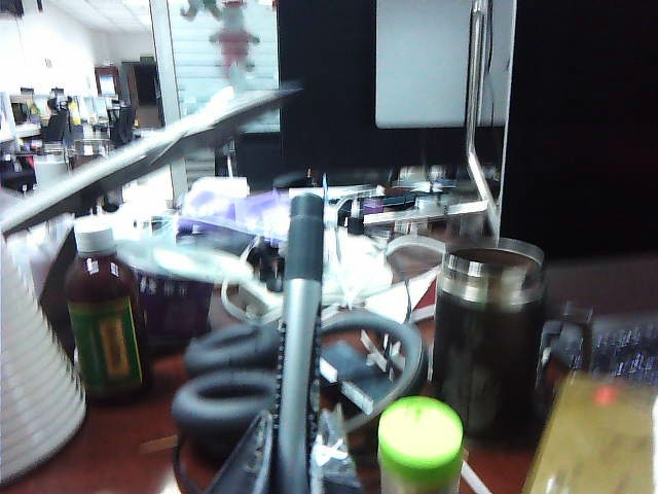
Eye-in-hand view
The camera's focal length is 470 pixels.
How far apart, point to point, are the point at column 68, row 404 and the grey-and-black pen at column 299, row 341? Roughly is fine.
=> I get 39 cm.
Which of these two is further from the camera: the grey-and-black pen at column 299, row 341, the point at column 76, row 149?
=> The farther one is the point at column 76, row 149.
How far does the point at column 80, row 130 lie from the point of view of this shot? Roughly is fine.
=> The depth is 498 cm.
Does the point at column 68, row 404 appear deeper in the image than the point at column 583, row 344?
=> yep
